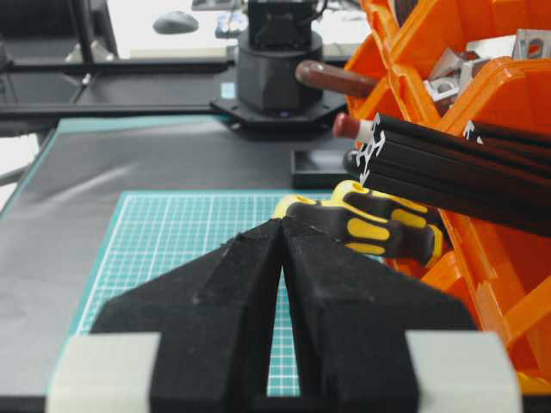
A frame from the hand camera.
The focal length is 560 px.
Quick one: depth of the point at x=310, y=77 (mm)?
481 millimeters
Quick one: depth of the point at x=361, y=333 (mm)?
79 millimeters
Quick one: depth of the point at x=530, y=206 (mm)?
196 millimeters
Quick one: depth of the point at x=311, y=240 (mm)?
126 millimeters
